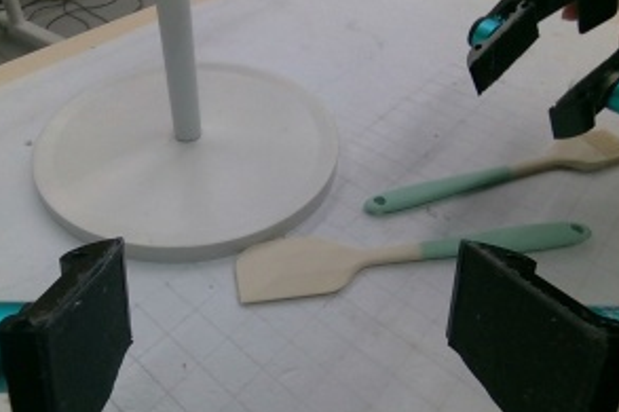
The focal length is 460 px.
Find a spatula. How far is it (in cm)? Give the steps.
Pixel: (298, 267)
Edges: (238, 274), (588, 230)
Size in pixels = √((588 - 238)² + (274 - 230)²) = 353 px
Real size ≈ 20.7 cm
Distance = focal length × real size / size in pixels = 460 × 20.7 / 353 = 27.0 cm
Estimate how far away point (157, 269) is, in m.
0.26
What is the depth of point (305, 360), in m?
0.22
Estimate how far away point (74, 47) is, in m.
0.45
